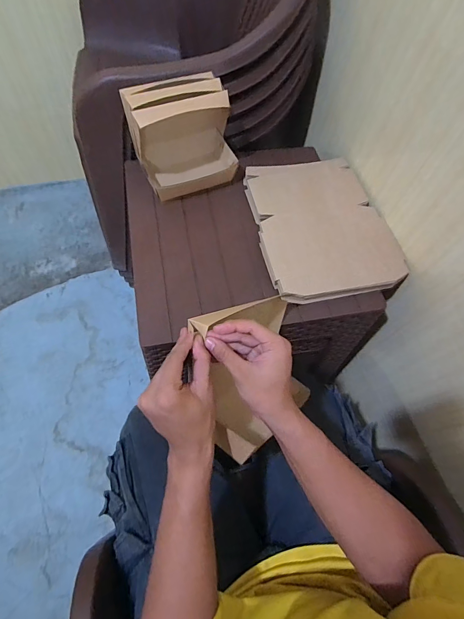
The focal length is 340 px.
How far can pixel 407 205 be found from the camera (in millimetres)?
618

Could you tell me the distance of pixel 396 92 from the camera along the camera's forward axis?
595mm

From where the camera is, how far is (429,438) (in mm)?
672

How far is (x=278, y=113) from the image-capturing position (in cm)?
79.3

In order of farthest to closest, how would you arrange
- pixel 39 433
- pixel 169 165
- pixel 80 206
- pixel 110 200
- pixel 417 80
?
pixel 80 206
pixel 39 433
pixel 110 200
pixel 169 165
pixel 417 80

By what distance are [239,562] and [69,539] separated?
630 millimetres

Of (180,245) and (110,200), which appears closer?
(180,245)

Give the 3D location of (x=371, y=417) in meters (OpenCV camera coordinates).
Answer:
(0.359, 0.278, 0.861)

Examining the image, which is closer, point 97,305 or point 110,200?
point 110,200

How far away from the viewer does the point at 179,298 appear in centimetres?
59.7

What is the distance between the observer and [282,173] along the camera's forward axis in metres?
0.73

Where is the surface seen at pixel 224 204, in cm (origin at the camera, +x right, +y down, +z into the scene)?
(-1.6, -22.0, 70.0)

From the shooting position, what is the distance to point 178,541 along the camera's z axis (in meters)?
0.35

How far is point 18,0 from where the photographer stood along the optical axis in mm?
970

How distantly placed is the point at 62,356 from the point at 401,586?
1089 millimetres

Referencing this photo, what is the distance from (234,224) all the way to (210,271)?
12.2 cm

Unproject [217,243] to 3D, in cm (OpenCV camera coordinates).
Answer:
(-2.9, -12.9, 65.3)

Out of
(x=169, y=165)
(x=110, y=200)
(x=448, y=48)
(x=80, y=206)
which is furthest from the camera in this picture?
(x=80, y=206)

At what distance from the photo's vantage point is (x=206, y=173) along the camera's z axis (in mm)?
727

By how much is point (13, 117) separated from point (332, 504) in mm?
1530

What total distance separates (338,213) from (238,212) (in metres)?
0.20

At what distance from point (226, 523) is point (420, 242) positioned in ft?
1.94

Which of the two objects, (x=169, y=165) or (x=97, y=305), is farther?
(x=97, y=305)
